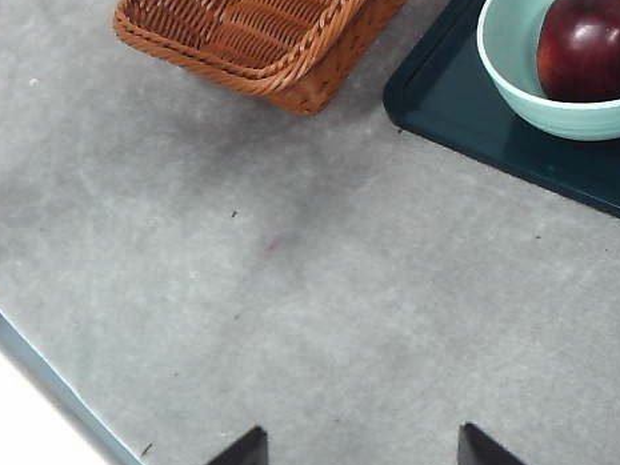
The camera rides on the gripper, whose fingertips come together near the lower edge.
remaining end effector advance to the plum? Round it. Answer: 21 cm
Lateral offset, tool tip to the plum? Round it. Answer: 11 cm right
